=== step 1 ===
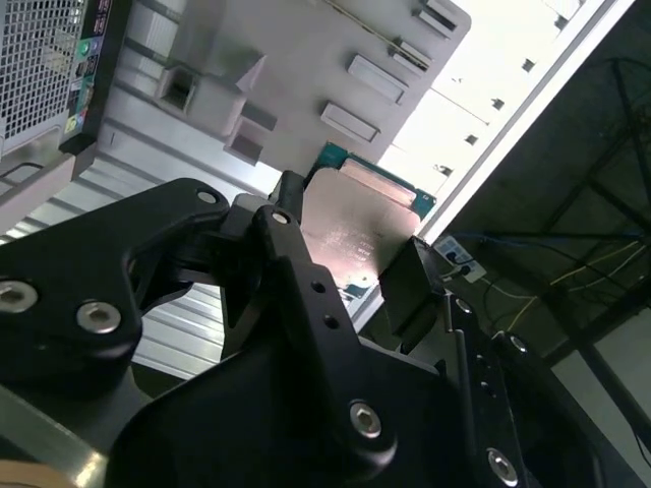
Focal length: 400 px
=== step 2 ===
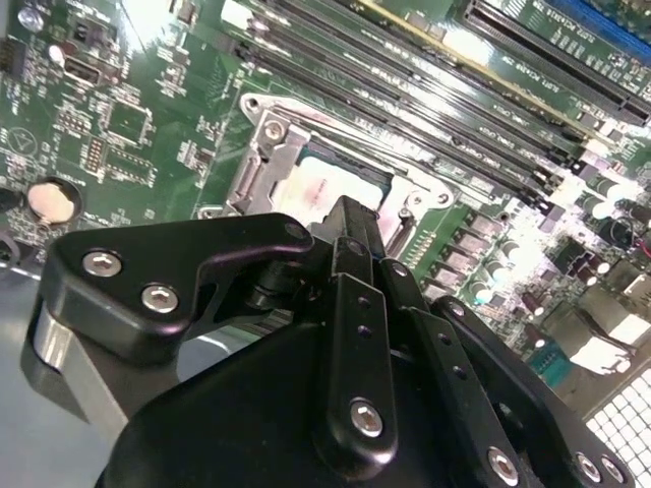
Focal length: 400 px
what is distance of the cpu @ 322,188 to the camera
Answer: 0.177 m.
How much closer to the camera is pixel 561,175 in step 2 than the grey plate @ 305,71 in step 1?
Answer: 0.194 m.
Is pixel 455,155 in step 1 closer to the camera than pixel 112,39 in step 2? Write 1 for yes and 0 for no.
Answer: 0
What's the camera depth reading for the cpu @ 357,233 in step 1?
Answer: 0.145 m.
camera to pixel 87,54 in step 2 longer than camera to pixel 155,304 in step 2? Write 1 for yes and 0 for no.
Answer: 1
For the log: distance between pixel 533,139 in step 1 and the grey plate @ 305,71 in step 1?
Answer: 1.095 m.
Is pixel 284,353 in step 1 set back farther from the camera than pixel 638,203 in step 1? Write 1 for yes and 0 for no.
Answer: 0
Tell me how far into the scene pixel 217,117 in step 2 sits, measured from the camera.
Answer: 0.171 m.
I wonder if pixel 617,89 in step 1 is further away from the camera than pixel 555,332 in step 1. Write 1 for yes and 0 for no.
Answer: 0
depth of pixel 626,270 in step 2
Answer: 0.197 m.
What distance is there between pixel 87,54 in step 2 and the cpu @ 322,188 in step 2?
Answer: 0.106 m.
